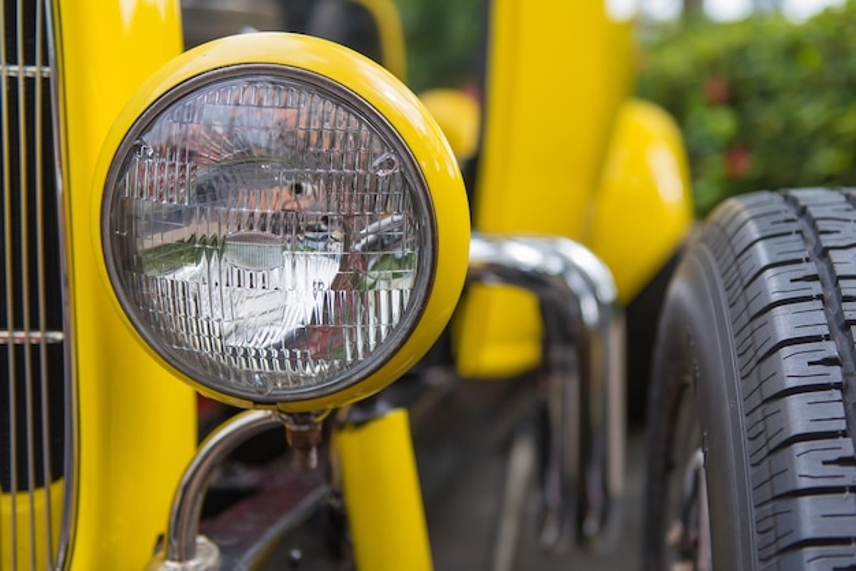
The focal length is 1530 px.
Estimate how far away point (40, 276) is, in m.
0.915
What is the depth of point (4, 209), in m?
0.915
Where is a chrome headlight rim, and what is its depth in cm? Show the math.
Location: (380, 129)
Edge pixels: (181, 82), (372, 372)
Span in the image = sqrt((372 - 181)**2 + (372 - 82)**2) = 347 px
Physical span ~ 18.2 cm
Distance = focal length * physical span / span in the image = 1530 * 18.2 / 347 = 80.2 cm
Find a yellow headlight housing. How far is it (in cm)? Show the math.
Location: (282, 223)
Edge pixels: (170, 64), (394, 376)
Span in the image = sqrt((394 - 170)**2 + (376 - 64)**2) = 384 px
Physical span ~ 20.5 cm
Distance = focal length * physical span / span in the image = 1530 * 20.5 / 384 = 81.7 cm
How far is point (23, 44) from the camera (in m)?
0.910
